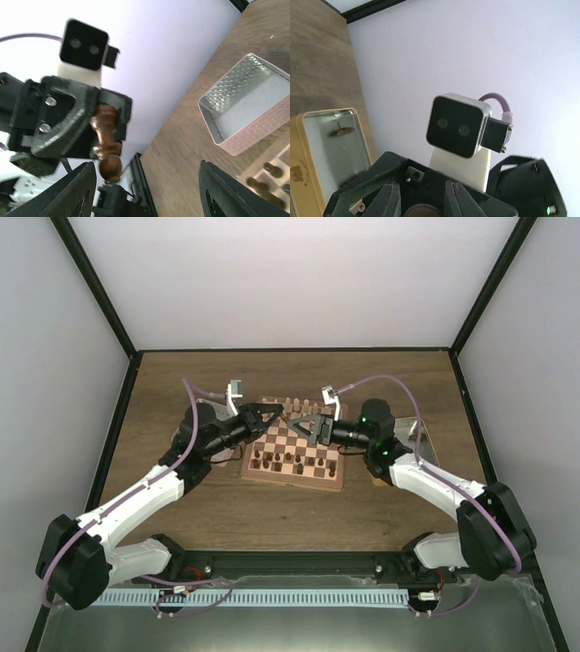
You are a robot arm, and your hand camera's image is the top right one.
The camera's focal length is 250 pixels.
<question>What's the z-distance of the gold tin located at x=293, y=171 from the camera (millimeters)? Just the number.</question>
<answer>383</answer>
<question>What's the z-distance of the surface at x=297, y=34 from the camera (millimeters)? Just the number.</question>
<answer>516</answer>
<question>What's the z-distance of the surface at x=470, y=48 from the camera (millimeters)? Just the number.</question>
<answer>748</answer>
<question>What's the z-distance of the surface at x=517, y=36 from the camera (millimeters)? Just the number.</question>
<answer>724</answer>
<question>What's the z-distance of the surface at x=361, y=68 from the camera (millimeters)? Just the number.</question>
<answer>808</answer>
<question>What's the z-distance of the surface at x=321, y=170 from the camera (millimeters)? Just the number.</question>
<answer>470</answer>
